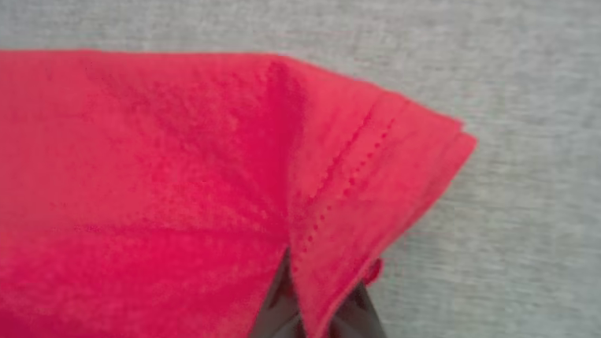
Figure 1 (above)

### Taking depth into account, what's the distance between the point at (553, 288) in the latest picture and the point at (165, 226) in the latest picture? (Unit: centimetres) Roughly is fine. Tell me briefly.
Straight line: 11 cm.

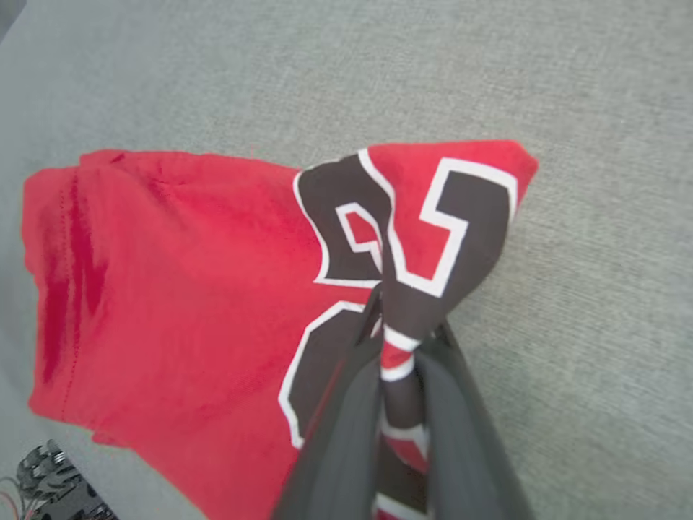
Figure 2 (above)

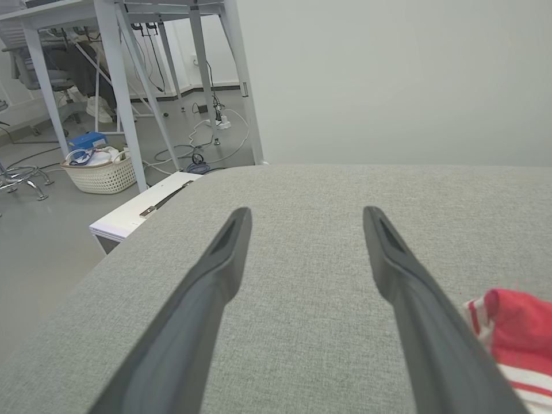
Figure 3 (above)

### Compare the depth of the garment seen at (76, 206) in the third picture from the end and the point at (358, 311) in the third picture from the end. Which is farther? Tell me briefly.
It would be the garment seen at (76, 206) in the third picture from the end.

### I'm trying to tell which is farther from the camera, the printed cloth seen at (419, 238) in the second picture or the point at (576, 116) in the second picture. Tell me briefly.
My answer is the point at (576, 116) in the second picture.

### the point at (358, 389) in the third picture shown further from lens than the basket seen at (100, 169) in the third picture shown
no

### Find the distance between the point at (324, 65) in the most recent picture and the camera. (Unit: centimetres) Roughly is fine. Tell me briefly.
Somewhere near 60 cm.

